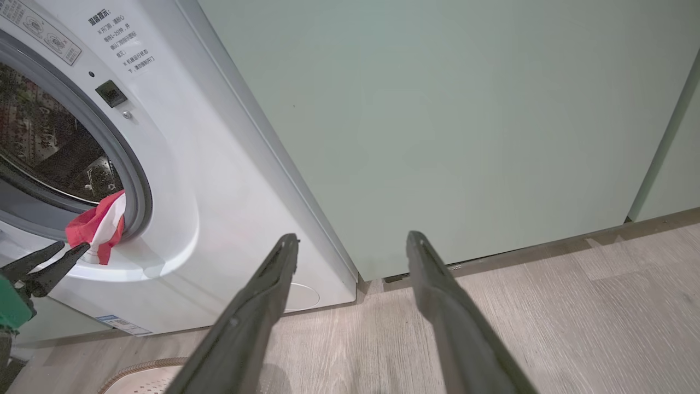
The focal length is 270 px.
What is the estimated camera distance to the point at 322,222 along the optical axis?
15.08 inches

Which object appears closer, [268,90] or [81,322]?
[268,90]

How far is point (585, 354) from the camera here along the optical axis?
14.21 inches

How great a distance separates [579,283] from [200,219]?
593 mm

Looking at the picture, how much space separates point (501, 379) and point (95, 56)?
0.356 metres

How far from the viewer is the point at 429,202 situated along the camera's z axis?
346mm

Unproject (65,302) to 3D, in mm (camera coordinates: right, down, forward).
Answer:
(-613, 229, 537)

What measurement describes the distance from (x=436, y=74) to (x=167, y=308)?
2.108ft

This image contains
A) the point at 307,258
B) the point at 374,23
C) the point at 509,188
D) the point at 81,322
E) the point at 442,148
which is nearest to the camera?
the point at 374,23

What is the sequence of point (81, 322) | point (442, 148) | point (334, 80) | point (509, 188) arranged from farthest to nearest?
point (81, 322) > point (509, 188) > point (442, 148) > point (334, 80)

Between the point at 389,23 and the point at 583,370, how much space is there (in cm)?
49.3

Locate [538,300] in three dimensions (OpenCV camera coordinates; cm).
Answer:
(30.8, 17.3, 43.4)

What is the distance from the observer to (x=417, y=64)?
0.234 metres

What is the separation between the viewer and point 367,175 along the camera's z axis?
0.313 meters

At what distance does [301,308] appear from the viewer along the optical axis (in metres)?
0.535

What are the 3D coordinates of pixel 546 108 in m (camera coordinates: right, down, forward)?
(0.196, -0.087, 0.264)

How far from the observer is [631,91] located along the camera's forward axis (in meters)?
0.253

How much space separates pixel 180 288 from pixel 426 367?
446 mm

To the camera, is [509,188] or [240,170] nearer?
[240,170]

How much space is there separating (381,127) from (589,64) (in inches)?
7.76

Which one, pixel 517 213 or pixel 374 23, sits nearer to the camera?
pixel 374 23

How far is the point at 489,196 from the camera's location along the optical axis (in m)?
0.341

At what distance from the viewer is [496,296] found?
46.0cm
